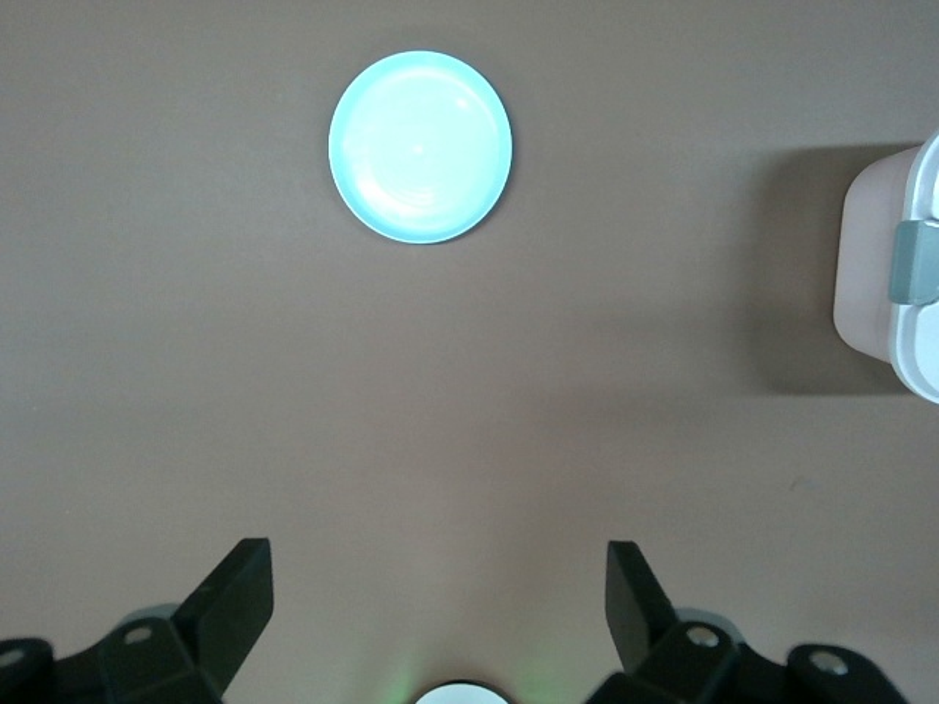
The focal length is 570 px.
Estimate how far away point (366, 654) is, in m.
0.709
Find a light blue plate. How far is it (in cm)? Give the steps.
Location: (418, 131)
Edges: (420, 52), (420, 242)
Apparent size = 242 - 52 = 190 px
Physical size: about 18.6 cm
Distance from the camera = focal length * physical size / apparent size = 570 * 18.6 / 190 = 55.8 cm
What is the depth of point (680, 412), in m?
0.630
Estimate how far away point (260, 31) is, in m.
0.573
